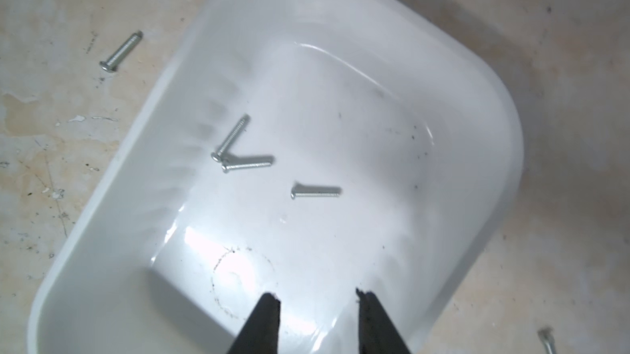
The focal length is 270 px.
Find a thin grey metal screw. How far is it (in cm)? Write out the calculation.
Pixel: (109, 65)
Edges: (103, 69), (142, 36)
Apparent size = sqrt((142 - 103)^2 + (69 - 36)^2) = 51 px
Physical size ≈ 3.7 cm
Distance from the camera = focal length * physical size / apparent size = 270 * 3.7 / 51 = 19.6 cm
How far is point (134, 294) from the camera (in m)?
0.18
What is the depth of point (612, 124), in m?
0.17
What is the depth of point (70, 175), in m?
0.20
